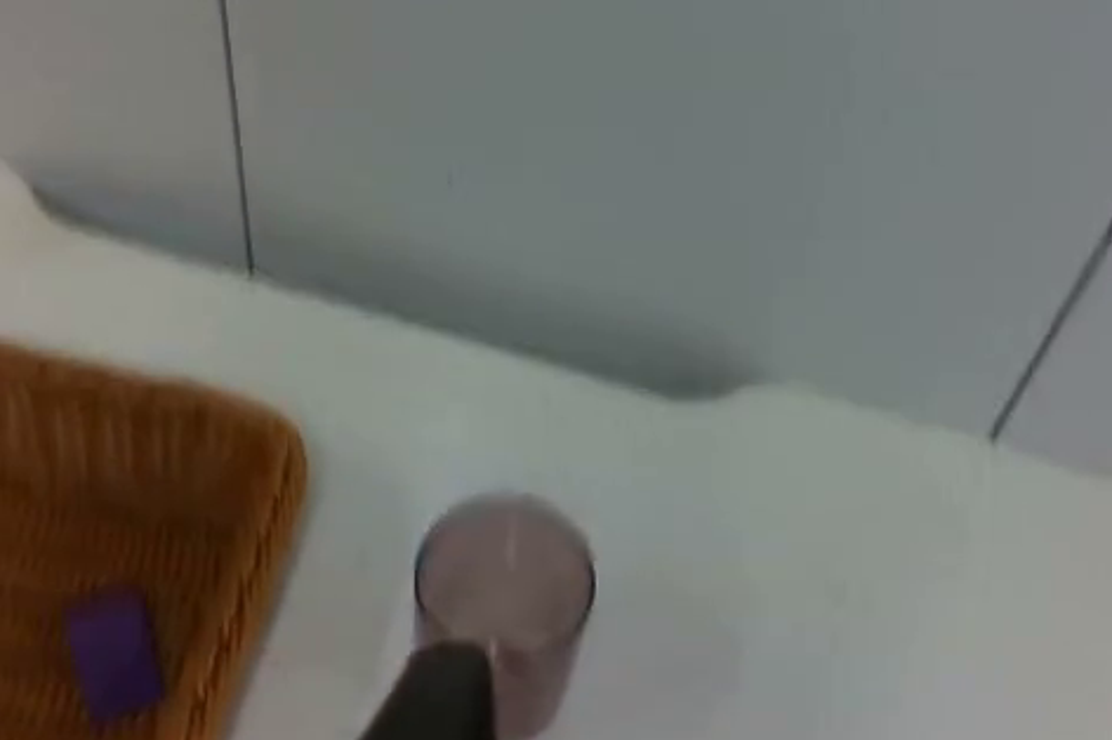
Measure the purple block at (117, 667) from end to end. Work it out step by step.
Physical size ≈ 5.0 cm
Edges: (99, 593), (129, 712)
Size in the image = √((129 − 99)² + (712 − 593)²) = 123 px
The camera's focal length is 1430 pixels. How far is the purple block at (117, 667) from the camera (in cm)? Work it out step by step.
Depth = focal length × physical size / size in the image = 1430 × 5.0 / 123 = 58.1 cm
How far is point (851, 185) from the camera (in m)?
0.634
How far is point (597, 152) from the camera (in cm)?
66.1
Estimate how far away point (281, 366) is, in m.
0.725
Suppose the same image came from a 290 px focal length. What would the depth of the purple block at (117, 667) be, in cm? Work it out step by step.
Depth = focal length × physical size / size in the image = 290 × 5.0 / 123 = 11.8 cm
